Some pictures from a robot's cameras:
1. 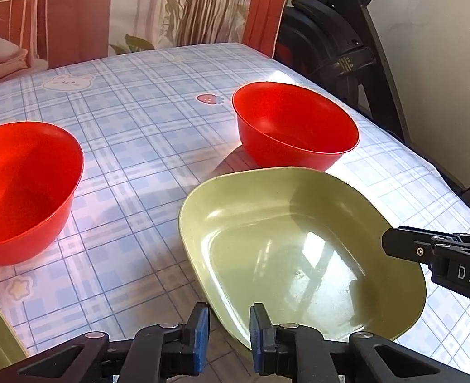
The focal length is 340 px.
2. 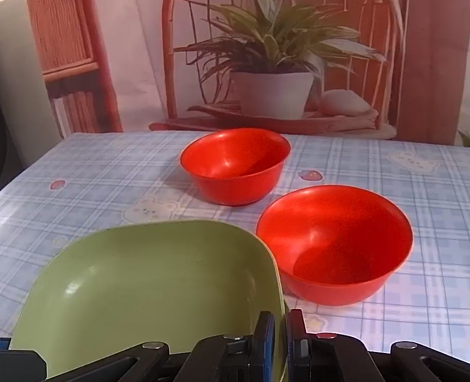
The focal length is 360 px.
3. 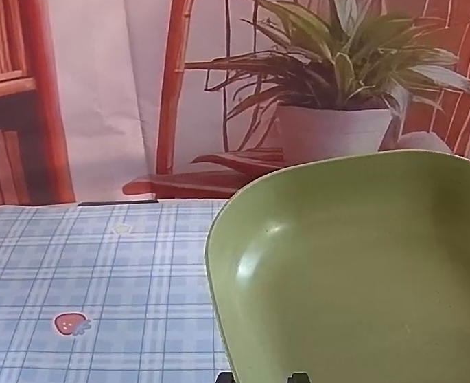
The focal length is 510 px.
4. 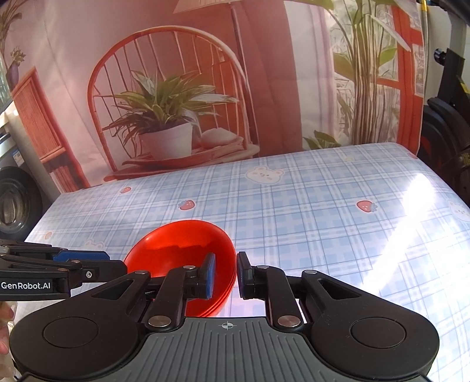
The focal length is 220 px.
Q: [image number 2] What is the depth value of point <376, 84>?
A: That's 58.6 cm.
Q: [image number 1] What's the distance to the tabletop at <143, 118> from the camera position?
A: Its depth is about 33.7 cm.
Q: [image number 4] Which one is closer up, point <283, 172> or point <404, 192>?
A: It looks like point <404, 192> is nearer.
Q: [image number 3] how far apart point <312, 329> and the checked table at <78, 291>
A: Around 28.0 cm, point to point.
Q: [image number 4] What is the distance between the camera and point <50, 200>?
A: The depth is 122.8 cm.
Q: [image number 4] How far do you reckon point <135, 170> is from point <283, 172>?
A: Roughly 43.4 cm in a straight line.
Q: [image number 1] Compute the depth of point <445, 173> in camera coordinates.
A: The camera is 64.7 cm from point <445, 173>.
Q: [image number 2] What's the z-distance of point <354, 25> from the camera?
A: Estimated at 53.4 cm.
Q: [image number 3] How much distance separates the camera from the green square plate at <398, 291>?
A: It's roughly 20.3 cm from the lens.
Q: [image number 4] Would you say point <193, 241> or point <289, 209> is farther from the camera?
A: I'd go with point <289, 209>.
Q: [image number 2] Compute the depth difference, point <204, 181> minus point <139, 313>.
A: 17.8 cm.
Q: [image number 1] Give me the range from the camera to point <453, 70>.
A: I'd say 77.7 cm.
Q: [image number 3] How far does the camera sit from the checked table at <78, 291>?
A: It's 41.6 cm away.
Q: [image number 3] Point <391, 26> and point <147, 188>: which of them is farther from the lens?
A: My answer is point <147, 188>.
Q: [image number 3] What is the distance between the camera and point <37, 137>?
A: About 59.3 cm.
